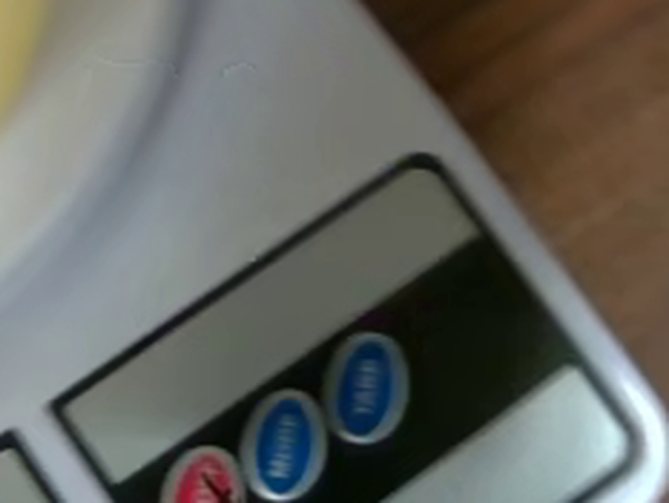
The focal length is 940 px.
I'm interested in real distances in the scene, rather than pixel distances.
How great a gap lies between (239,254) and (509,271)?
0.040 metres

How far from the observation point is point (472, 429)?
13.8 centimetres

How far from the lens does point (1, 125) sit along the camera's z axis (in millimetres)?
122

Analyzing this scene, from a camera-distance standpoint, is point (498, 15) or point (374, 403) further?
point (498, 15)

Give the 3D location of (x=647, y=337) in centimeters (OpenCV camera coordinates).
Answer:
(5.1, 1.4, 15.9)

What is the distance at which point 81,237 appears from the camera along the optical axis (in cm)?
13.7

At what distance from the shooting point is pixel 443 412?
0.452 feet

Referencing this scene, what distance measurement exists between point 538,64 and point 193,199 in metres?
0.070

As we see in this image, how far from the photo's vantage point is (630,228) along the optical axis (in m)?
0.163

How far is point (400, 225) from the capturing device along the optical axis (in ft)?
0.461

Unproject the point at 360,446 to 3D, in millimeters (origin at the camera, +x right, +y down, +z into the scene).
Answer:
(3, 28, 136)

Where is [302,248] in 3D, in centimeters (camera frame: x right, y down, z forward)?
(-0.5, 0.0, 13.9)

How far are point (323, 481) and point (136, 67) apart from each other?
0.065 metres

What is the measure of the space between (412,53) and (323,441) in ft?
0.239

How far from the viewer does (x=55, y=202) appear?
128mm

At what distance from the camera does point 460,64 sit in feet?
0.554

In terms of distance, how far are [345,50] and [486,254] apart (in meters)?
0.038

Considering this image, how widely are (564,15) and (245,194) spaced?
7.2 cm

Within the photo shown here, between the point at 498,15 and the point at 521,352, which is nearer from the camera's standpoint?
the point at 521,352

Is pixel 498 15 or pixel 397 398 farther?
pixel 498 15

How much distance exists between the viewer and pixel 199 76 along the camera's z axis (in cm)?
14.3
